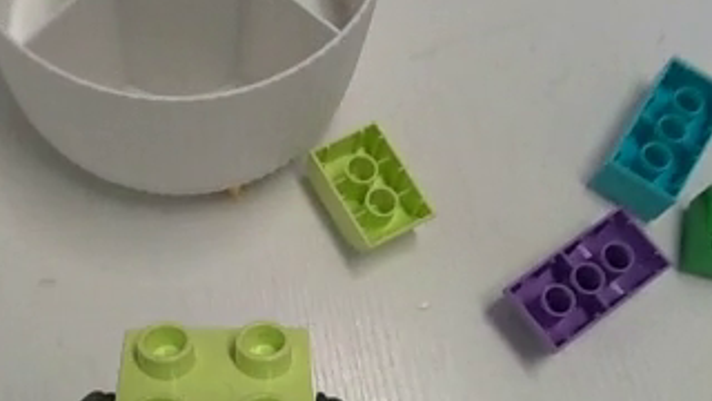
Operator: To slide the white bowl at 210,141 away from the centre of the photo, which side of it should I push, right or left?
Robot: Right.
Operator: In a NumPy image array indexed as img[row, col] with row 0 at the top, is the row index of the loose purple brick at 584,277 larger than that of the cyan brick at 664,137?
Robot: Yes.
